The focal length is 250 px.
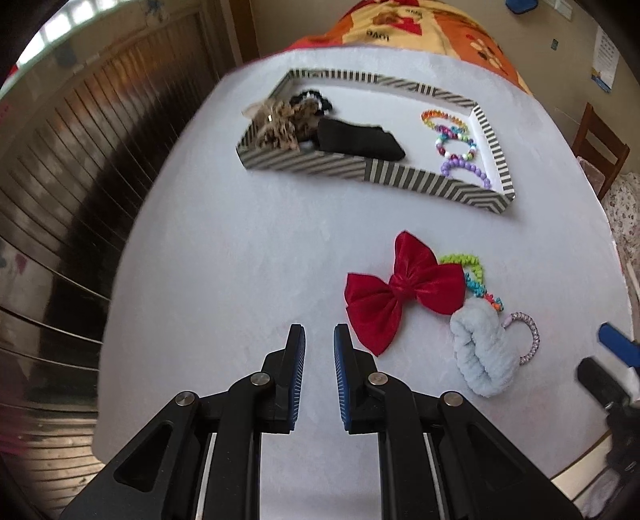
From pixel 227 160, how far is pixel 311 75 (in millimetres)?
221

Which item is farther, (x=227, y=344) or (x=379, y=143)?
(x=379, y=143)

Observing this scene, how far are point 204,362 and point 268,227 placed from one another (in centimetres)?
14.4

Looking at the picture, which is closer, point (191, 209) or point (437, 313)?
point (437, 313)

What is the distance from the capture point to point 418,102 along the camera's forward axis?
1.070 feet

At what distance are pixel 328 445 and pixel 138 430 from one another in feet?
0.635

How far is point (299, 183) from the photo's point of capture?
262 millimetres

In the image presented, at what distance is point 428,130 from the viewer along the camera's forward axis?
29.7 centimetres

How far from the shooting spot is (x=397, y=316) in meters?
0.188

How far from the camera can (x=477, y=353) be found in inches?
6.14

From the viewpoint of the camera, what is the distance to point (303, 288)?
21.5 cm

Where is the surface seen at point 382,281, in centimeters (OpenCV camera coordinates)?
(5.1, 1.0, 19.6)

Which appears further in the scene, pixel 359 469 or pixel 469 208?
pixel 469 208

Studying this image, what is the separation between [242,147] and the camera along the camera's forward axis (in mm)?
251

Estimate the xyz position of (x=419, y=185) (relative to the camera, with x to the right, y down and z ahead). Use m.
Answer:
(0.109, -0.091, 0.243)

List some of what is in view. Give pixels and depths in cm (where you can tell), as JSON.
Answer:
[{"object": "pink braided hair tie", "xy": [534, 336]}, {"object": "striped tray", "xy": [400, 176], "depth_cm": 23.8}, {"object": "wood-panelled wall", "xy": [80, 159]}, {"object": "colourful coil bracelet", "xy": [478, 273]}, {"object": "pale fluffy scrunchie", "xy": [478, 352], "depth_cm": 15.4}, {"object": "red bow", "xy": [404, 286], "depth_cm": 19.2}]

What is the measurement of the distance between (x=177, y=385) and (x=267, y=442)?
97 millimetres

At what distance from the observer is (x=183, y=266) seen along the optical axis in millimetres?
228
